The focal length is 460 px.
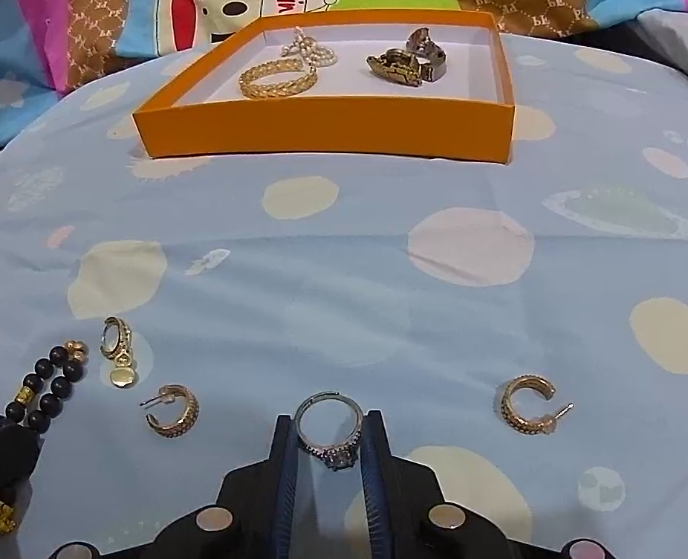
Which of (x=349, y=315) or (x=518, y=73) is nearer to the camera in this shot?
(x=349, y=315)

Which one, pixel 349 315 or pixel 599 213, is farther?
pixel 599 213

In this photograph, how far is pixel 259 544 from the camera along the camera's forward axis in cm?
7.1

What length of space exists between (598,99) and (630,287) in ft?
0.581

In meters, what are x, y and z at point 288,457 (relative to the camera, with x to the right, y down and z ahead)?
(-0.013, 0.041, 0.100)

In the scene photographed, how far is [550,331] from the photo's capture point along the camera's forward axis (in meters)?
0.140

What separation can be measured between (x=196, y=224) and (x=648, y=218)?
0.677 ft

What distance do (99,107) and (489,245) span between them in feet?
1.188

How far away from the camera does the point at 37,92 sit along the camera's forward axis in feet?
1.733

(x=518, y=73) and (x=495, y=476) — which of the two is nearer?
(x=495, y=476)

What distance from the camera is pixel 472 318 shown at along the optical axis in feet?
0.484

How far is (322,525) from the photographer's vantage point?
0.107 meters

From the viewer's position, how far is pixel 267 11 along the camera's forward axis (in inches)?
17.51

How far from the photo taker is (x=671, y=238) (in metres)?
0.163

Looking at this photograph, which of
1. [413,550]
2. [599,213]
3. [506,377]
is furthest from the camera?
[599,213]

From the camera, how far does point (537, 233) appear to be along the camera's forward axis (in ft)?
0.565

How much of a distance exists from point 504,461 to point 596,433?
0.030 meters

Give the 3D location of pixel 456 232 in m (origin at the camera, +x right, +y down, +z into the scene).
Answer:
(0.044, -0.019, 0.178)

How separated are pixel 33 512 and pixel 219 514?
0.313ft

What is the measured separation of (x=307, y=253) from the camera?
0.587ft

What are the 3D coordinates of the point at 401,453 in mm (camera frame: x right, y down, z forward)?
(16, 47, 119)

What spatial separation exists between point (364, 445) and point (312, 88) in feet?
0.839

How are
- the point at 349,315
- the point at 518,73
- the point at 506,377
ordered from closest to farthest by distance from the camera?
the point at 506,377
the point at 349,315
the point at 518,73
